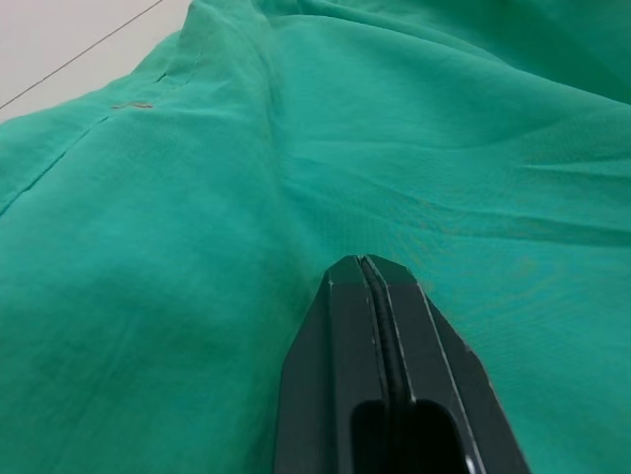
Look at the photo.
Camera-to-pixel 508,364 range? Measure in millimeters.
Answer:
about 83 mm
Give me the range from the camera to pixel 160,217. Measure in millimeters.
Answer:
about 82 mm
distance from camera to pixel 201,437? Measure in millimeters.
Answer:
about 68 mm
